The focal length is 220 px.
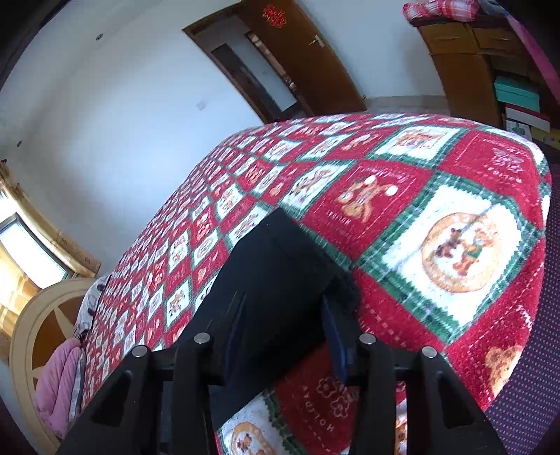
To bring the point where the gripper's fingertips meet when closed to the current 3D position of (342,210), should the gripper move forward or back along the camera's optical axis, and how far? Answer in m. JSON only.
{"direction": "forward", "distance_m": 0.045}

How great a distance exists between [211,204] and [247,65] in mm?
4119

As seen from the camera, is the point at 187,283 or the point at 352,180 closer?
the point at 352,180

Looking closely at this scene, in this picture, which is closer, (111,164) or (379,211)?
(379,211)

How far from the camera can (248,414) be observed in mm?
118

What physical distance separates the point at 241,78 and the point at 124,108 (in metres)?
2.452

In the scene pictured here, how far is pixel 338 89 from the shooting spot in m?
1.980

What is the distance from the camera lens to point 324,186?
0.747 feet

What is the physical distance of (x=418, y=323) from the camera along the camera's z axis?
85mm

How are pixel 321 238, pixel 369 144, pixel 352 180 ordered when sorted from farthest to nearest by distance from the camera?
pixel 369 144 > pixel 352 180 > pixel 321 238

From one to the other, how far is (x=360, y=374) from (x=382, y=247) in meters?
0.084

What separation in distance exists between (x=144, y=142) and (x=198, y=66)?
107.6 cm

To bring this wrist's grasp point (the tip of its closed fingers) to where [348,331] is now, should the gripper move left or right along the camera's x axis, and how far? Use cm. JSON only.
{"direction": "right", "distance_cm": 2.6}

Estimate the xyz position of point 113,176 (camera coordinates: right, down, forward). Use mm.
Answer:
(-1911, -728, 1796)

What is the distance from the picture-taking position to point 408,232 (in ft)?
0.383

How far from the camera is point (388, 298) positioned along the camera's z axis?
0.340 ft

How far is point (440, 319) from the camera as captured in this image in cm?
7.8

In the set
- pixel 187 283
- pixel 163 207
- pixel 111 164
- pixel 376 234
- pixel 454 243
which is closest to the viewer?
pixel 454 243

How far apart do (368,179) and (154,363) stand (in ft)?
0.649

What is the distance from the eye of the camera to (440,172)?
122 mm

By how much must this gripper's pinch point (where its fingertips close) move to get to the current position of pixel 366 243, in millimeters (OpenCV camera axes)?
(55, -35, 6)

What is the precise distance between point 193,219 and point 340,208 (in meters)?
0.552

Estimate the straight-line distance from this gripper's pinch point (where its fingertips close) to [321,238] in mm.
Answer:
66

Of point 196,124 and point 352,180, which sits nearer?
point 352,180

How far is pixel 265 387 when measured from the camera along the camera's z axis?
0.122m

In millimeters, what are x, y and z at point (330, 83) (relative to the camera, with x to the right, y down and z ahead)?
(561, -1836, 1964)

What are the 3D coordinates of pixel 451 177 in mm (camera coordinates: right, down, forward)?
(120, -45, 112)
